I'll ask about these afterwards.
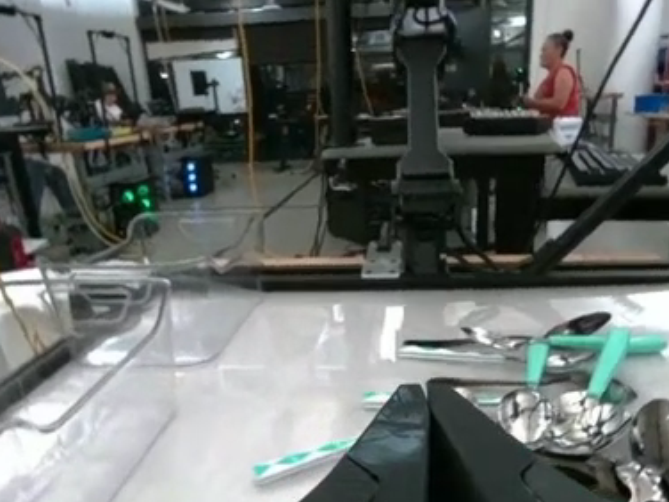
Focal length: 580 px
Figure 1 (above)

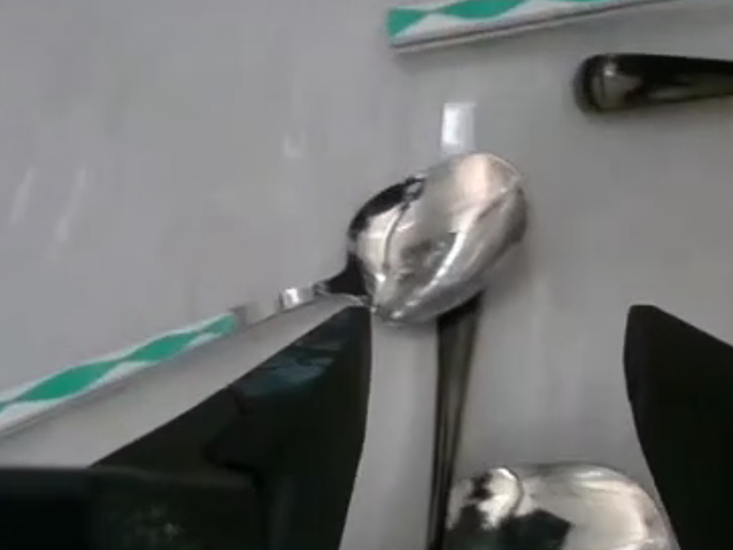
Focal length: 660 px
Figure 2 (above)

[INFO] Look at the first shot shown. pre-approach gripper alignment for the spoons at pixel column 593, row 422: 0.161 meters to the right and 0.167 meters down.
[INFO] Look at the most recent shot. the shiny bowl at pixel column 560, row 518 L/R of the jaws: Right.
